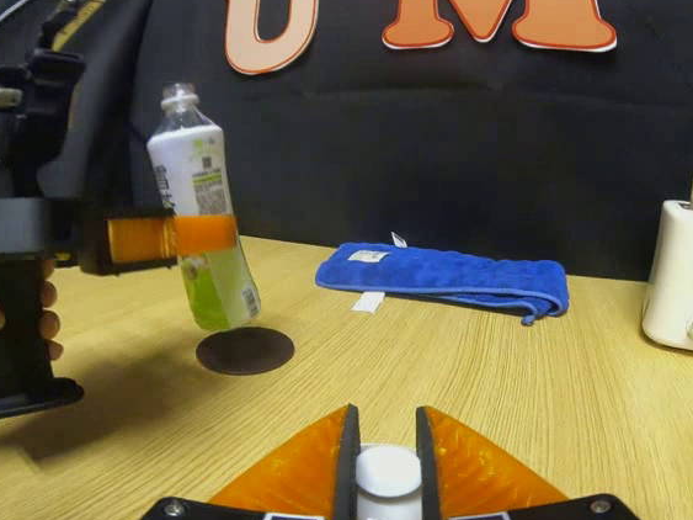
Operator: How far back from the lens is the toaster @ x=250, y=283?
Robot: no toaster in view
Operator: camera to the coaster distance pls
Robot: 0.350 meters
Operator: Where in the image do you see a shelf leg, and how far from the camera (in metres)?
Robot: shelf leg not visible
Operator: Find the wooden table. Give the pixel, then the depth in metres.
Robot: x=601, y=428, 0.207 meters
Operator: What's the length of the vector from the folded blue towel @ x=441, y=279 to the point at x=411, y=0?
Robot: 0.485 meters
